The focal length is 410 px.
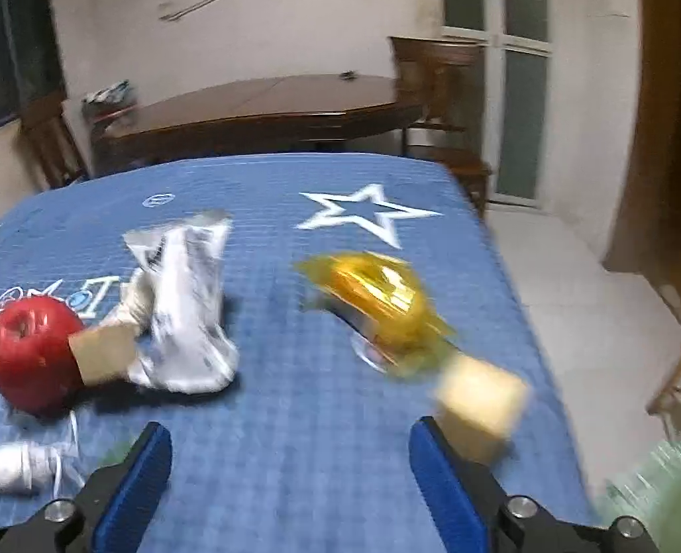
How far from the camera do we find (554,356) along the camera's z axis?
123.6 cm

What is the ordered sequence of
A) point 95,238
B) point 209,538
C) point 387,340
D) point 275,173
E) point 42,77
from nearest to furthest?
point 209,538 < point 387,340 < point 95,238 < point 275,173 < point 42,77

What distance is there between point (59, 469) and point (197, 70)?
7.308 feet

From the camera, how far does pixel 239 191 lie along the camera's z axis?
19.72 inches

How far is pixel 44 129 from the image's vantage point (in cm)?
141.1

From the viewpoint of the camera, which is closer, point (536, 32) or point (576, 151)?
point (536, 32)

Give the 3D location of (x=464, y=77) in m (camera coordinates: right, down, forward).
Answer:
(0.642, -1.012, 1.808)

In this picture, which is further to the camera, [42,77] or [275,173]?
[42,77]

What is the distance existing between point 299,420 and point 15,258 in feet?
1.49

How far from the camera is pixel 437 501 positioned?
0.279 ft

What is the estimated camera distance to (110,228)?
1.449ft

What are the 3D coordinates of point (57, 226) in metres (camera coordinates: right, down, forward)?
(-0.393, -0.083, 0.470)

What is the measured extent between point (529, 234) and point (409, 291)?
2011 mm

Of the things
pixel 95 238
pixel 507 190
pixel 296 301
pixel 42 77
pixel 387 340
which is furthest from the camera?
pixel 507 190

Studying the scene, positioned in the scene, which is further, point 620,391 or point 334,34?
point 334,34

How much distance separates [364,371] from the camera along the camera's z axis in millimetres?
246

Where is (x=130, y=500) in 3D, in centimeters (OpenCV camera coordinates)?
(-4.4, 4.7, 6.8)

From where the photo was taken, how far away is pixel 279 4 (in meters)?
1.73

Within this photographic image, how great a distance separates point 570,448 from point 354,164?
1.511 ft

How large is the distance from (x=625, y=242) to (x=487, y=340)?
1913 mm

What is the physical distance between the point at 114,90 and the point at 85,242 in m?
1.86

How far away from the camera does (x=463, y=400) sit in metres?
0.18

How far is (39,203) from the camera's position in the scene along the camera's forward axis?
573mm
